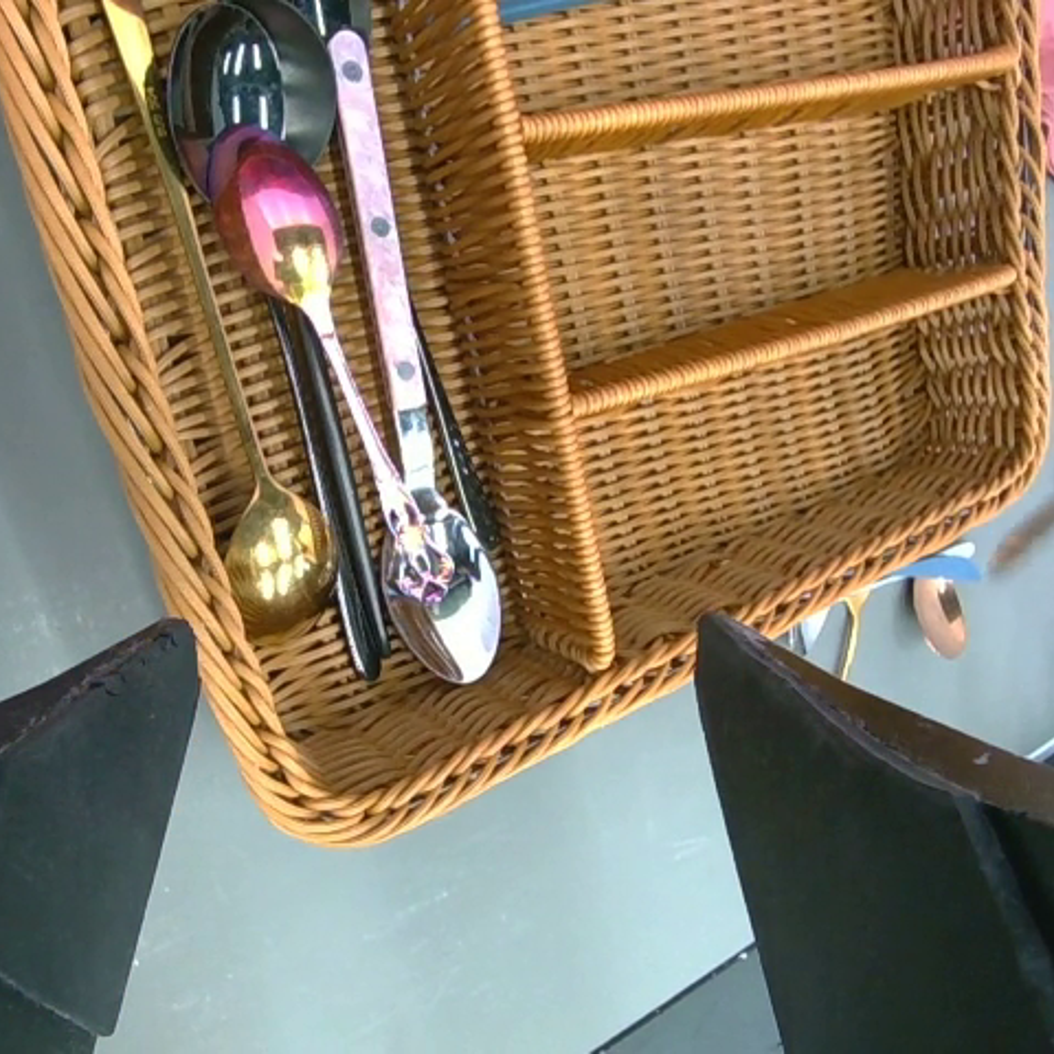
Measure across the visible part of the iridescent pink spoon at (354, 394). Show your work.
Real span ~ 18.3 cm
Edges: (239, 136), (480, 675)
Span in pixels = sqrt((480 - 239)**2 + (675 - 136)**2) = 590 px
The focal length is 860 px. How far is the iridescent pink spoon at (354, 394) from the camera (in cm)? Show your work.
Distance = focal length * real span / span in pixels = 860 * 18.3 / 590 = 26.7 cm
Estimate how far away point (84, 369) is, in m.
0.202
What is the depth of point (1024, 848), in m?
0.063
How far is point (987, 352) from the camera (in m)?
0.399
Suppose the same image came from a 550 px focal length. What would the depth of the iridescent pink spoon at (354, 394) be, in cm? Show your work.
Distance = focal length * real span / span in pixels = 550 * 18.3 / 590 = 17.1 cm
